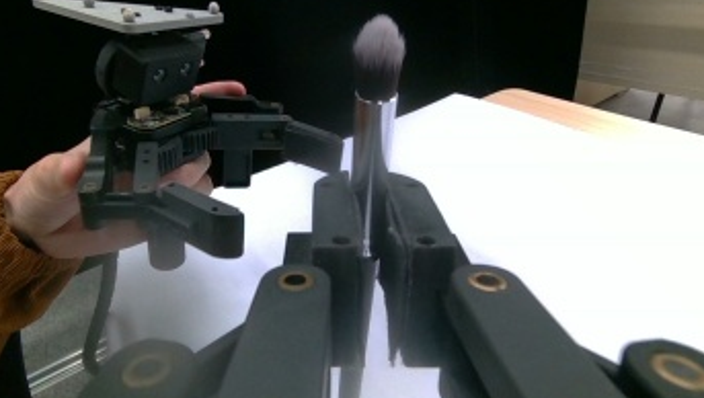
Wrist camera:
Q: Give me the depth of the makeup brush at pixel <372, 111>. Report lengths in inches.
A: 3.3
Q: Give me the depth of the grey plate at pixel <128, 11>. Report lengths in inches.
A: 7.9
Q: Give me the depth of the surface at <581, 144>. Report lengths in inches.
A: 18.2
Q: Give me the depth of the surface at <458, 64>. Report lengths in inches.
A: 50.6
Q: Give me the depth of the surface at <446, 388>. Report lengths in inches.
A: 3.1
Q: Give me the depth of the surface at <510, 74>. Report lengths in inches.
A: 54.1
